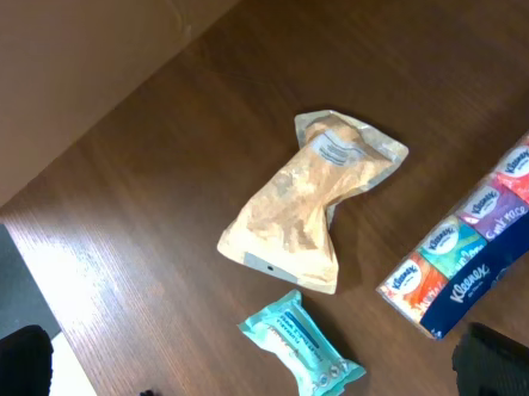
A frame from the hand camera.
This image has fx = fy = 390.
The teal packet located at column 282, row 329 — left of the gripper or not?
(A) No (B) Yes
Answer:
A
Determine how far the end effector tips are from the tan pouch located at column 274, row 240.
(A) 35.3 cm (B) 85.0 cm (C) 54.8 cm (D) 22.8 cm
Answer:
A
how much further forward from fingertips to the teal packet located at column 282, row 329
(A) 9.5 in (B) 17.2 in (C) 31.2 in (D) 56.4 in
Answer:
A
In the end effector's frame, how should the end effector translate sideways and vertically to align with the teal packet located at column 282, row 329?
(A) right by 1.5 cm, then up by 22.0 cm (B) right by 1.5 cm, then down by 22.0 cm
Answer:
B
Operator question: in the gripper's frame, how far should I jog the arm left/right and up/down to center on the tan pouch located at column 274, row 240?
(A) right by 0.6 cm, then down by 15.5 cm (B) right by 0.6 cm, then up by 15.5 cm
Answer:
A
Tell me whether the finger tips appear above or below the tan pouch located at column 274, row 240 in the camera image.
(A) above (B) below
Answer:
B
